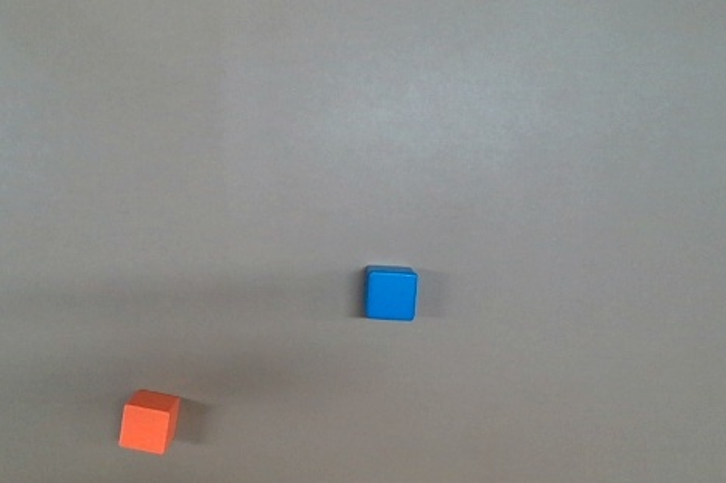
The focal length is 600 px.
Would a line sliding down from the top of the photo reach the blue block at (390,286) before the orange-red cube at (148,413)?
Yes.
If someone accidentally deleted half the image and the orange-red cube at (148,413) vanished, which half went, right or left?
Left.
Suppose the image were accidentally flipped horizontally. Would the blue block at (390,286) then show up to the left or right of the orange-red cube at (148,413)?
Left.
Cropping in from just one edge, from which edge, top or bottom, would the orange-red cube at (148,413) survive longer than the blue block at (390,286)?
Top.
